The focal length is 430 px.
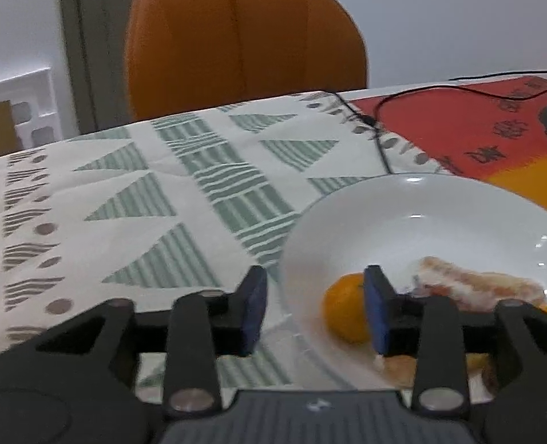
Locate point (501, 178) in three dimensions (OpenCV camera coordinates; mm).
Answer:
(230, -41, 387)

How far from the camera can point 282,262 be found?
24.0 centimetres

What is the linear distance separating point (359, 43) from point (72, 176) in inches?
24.24

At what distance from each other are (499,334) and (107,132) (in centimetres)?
47.0

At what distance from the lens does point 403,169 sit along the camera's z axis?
37.5cm

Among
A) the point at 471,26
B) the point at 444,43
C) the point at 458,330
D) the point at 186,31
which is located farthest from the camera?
the point at 444,43

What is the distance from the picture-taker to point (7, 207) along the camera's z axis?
0.34 metres

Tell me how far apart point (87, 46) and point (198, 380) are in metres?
1.64

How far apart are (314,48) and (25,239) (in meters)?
0.66

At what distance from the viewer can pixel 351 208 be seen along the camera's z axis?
0.29m

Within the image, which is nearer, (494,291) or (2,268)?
(494,291)

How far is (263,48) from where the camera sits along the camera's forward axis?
76.4 centimetres

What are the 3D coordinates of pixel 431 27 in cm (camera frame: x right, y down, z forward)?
(39.6, -49.2, 94.8)

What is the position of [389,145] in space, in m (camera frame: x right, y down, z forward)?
(0.116, -0.076, 0.411)

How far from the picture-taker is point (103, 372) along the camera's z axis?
0.224ft

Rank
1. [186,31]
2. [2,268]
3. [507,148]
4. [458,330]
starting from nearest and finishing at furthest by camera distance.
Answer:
[458,330] < [2,268] < [507,148] < [186,31]

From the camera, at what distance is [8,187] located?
0.37 m

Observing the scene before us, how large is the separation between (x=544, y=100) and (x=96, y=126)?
60.98 inches

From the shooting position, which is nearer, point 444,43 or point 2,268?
point 2,268

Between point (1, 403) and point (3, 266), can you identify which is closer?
point (1, 403)

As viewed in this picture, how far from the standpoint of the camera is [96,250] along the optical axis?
30.0 cm

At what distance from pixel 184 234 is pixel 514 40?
813 millimetres

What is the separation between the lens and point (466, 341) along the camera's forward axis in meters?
0.09
